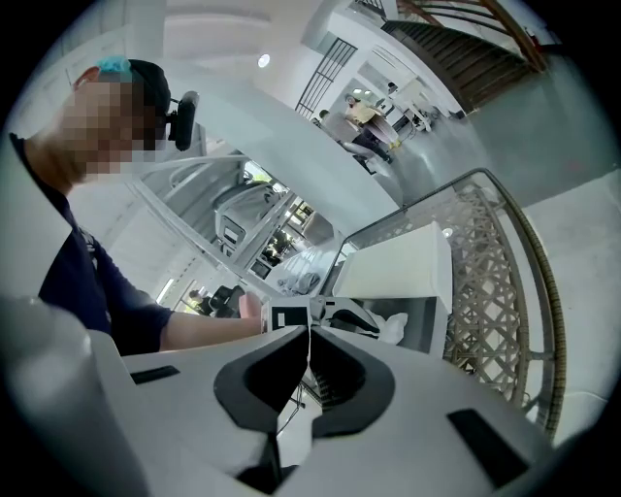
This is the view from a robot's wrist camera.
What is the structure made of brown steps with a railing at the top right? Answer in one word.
Staircase

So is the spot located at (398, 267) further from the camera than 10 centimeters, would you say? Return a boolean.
True

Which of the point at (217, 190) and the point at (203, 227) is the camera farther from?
The point at (203, 227).

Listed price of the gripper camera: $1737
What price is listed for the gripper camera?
The gripper camera is listed at $1737.

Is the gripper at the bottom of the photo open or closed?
Nearly closed

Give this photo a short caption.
Gripper's view of a bright, busy interior

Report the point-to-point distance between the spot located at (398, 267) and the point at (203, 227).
119.5 centimeters.

